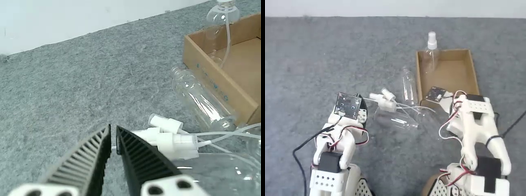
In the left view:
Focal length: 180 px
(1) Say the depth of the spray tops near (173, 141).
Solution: Depth: 21.2cm.
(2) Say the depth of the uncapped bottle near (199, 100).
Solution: Depth: 29.3cm.
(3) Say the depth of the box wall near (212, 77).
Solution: Depth: 28.9cm.
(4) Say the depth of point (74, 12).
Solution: Depth: 47.7cm.
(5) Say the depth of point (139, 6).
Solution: Depth: 50.5cm.
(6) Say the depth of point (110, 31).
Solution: Depth: 48.3cm.
